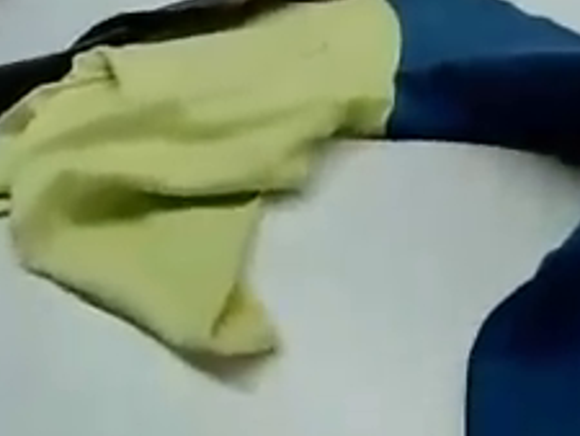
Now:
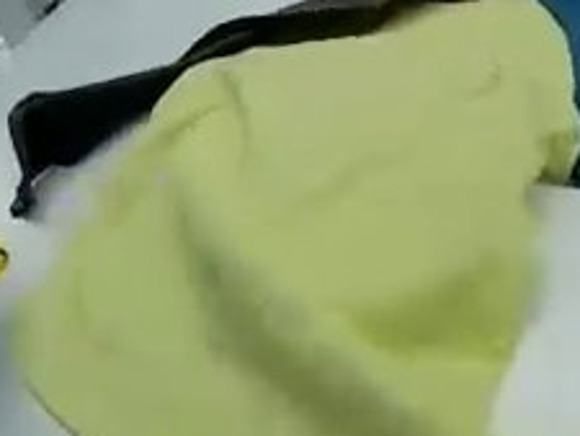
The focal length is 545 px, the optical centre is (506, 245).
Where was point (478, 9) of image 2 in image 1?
[331, 6]
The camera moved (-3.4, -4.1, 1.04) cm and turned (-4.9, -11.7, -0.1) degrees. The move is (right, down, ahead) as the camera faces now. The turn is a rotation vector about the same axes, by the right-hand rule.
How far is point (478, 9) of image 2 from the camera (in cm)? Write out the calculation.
In image 1: (331, 6)
Lens distortion: too large to triangulate
Depth ≈ 32.9 cm
